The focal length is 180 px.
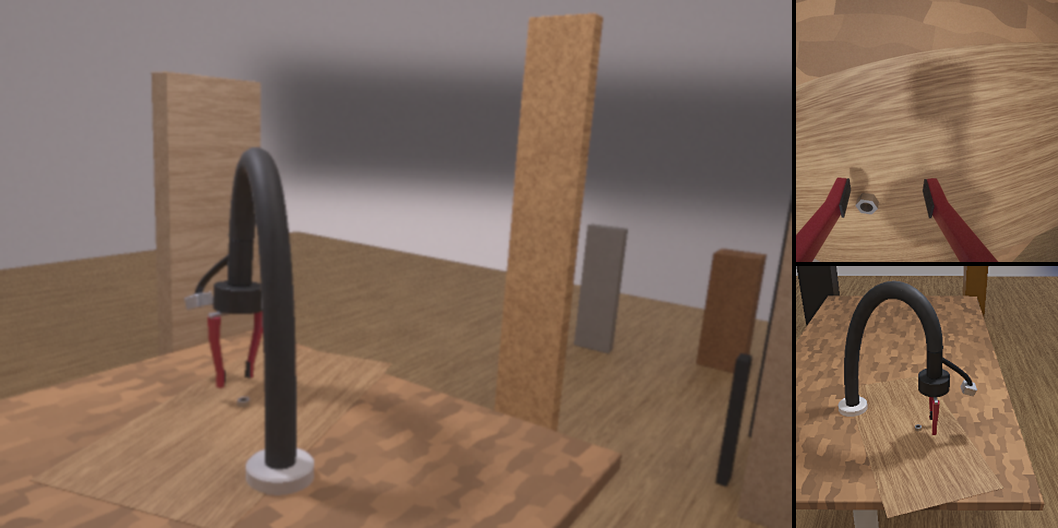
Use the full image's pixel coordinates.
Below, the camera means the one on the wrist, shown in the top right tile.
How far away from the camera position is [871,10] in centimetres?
10.8

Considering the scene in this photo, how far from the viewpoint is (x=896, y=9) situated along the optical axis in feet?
0.363

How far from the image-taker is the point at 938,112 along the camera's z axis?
0.468 feet

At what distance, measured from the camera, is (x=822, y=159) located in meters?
0.144

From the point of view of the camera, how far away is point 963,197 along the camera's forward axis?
0.590 ft

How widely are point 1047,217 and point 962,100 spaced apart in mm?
247

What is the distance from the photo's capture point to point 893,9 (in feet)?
0.361

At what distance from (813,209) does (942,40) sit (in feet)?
0.703

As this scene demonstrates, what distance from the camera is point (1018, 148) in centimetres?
16.7

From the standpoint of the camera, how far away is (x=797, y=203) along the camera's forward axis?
0.525 ft

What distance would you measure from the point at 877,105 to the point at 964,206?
138 mm

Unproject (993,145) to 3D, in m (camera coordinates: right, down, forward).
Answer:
(0.061, 0.013, 0.161)

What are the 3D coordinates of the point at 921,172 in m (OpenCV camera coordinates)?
(-0.004, 0.037, 0.161)

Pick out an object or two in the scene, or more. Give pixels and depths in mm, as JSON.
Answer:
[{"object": "nut", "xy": [865, 207], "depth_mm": 164}]

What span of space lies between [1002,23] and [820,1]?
0.471 feet
